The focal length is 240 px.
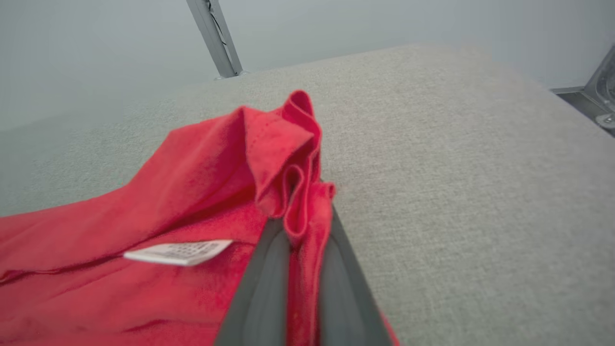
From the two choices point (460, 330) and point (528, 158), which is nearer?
point (460, 330)

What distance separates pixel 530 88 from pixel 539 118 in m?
0.05

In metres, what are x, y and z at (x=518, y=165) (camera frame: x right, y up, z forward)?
(0.148, 0.003, 0.157)

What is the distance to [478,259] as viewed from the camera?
0.404 ft

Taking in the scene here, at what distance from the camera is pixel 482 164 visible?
16.1cm

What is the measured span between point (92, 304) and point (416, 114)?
0.26m

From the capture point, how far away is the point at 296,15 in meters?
0.51

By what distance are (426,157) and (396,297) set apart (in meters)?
0.10

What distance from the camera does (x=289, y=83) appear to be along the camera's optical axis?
282mm

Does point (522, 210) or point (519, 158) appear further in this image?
point (519, 158)

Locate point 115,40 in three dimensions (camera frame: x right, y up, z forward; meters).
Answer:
(-0.445, 0.305, 0.531)

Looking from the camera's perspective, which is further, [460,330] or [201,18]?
[201,18]

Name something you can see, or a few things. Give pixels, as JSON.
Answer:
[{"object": "red cloth", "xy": [192, 191]}, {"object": "white label", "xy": [178, 252]}]

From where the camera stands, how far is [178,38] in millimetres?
537

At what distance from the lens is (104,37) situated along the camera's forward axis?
524mm

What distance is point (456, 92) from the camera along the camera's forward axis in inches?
8.76

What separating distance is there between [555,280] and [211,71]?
68.4 centimetres

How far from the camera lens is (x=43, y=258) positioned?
0.466 feet
